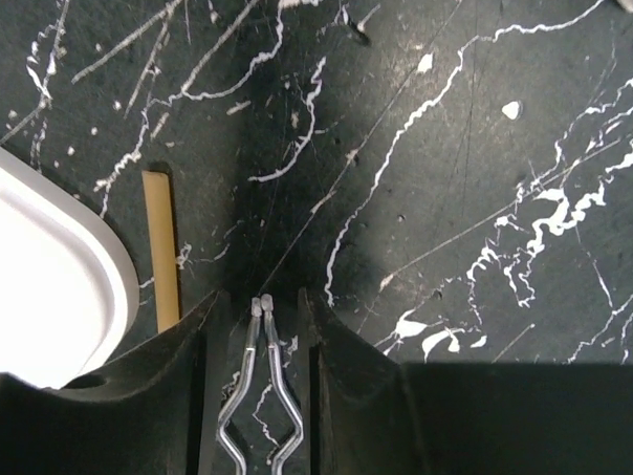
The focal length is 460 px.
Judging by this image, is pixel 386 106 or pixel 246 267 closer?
pixel 386 106

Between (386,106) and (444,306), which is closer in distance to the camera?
(386,106)

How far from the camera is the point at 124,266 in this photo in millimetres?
143

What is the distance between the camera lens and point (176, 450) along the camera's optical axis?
7.2cm

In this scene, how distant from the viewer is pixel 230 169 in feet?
0.443

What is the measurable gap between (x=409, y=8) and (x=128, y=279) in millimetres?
114

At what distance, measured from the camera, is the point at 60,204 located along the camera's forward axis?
0.133 m

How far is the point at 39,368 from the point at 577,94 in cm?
19.0

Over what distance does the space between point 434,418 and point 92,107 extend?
5.19 inches

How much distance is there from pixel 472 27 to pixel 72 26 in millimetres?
107

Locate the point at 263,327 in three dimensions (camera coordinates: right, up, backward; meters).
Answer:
(-0.019, -0.031, -0.156)

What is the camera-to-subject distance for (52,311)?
144mm

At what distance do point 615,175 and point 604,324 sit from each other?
5.0cm

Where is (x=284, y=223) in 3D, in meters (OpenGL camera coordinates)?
(-0.010, 0.004, -0.142)

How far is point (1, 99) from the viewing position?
12.8 cm

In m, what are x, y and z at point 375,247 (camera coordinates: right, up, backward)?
(0.018, -0.003, -0.144)

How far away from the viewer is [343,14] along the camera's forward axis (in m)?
0.118

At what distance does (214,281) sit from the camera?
0.492ft

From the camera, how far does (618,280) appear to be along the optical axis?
0.477 ft
